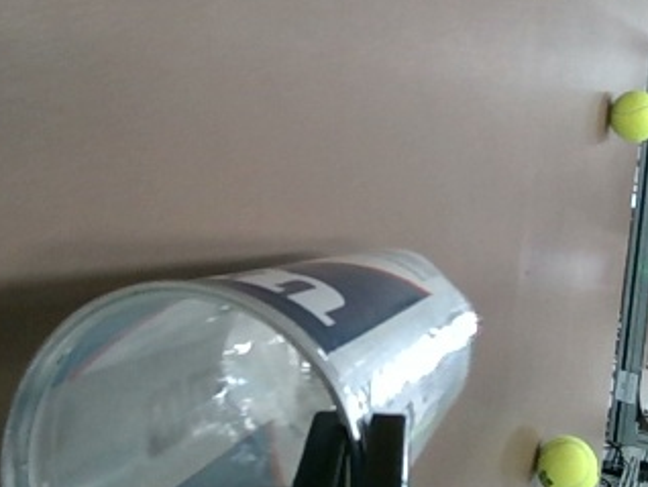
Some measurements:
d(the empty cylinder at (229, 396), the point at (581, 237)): 77 centimetres.
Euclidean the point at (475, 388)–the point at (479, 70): 24 centimetres.
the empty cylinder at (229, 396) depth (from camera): 24 centimetres.
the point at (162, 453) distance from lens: 22 centimetres.
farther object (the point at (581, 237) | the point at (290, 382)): The point at (581, 237).
